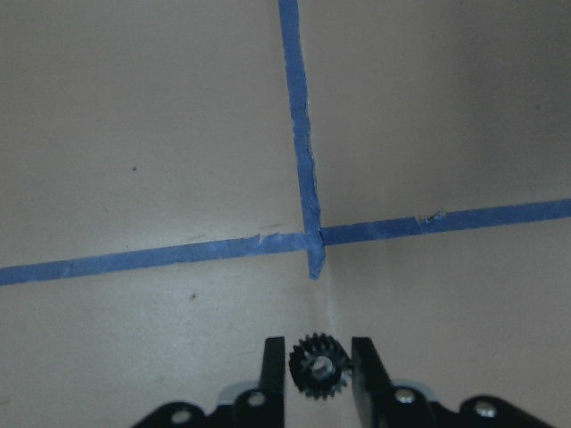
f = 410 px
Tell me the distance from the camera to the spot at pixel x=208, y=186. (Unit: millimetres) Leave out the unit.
224
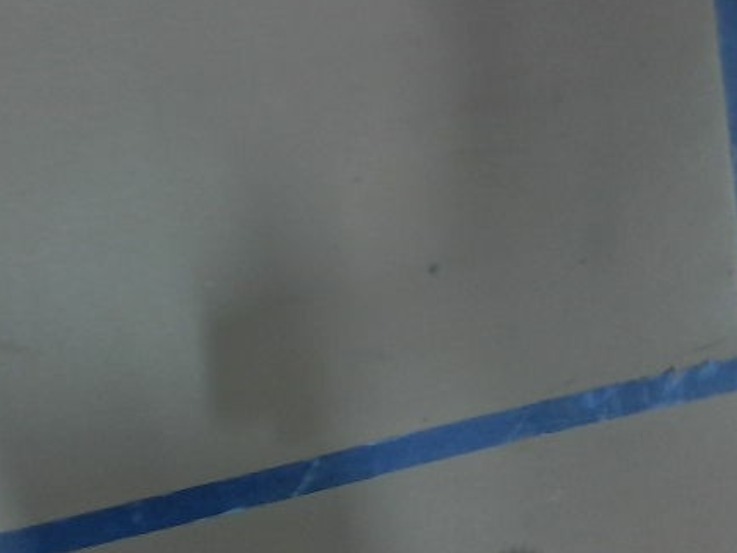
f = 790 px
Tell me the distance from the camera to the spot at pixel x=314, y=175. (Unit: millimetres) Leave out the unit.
183
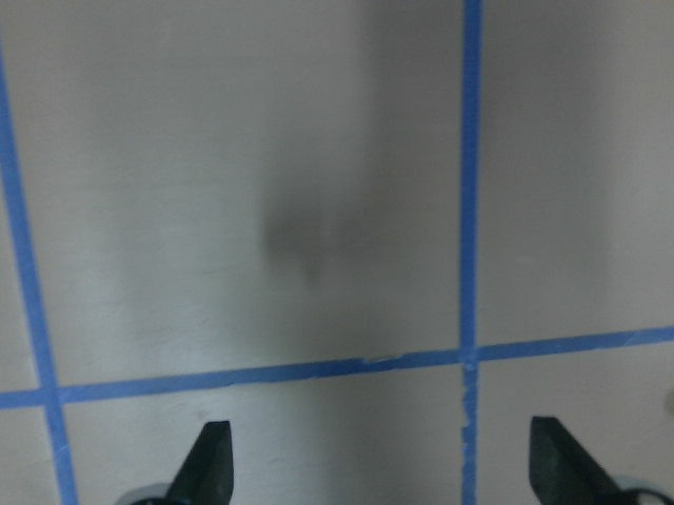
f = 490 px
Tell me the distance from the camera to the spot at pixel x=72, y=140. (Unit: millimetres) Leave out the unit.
240
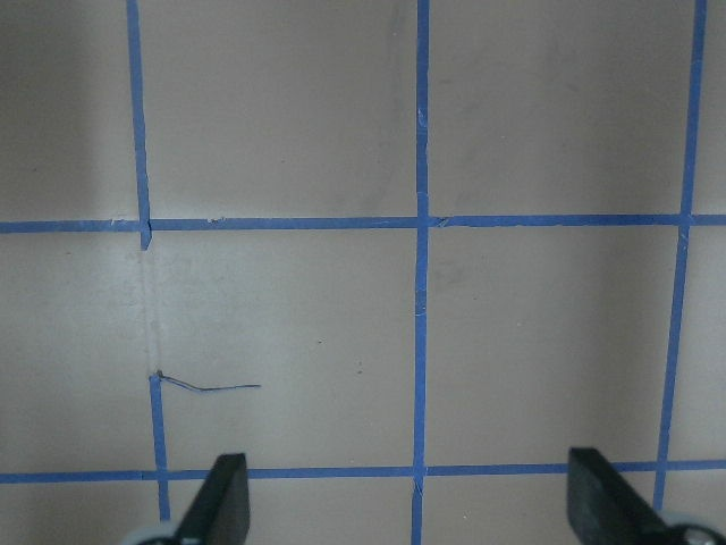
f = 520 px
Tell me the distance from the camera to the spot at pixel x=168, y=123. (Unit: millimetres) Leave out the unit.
451
